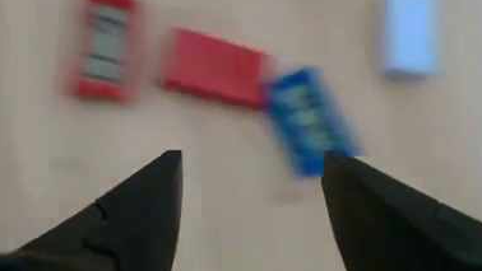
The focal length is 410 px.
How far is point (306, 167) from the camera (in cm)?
25.0
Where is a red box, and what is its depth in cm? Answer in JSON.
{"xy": [217, 69], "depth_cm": 23.9}
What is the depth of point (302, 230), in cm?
24.2
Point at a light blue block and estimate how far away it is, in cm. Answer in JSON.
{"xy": [409, 22], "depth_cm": 28.2}
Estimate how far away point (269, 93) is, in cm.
25.0
